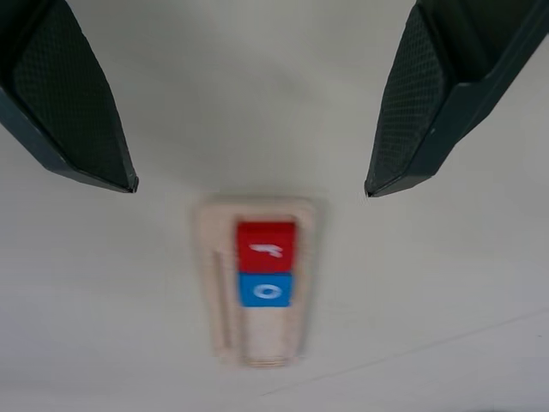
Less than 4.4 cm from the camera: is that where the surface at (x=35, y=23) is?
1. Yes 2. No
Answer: 2
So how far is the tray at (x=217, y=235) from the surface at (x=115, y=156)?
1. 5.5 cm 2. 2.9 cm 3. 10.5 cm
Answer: 3
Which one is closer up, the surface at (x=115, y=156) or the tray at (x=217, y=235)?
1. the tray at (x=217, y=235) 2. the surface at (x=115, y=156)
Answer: 2
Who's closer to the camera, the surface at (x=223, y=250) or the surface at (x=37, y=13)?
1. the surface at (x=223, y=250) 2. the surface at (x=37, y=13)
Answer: 2
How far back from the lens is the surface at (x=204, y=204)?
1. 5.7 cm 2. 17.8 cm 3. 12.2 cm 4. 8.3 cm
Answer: 2
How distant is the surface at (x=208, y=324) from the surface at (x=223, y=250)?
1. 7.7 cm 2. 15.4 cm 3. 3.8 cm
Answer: 1
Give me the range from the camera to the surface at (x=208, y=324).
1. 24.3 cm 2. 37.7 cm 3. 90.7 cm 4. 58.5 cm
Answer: 1
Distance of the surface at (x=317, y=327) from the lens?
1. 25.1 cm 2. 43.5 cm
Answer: 1
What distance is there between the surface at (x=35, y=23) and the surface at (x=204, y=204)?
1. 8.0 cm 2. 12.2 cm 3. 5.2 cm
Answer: 2
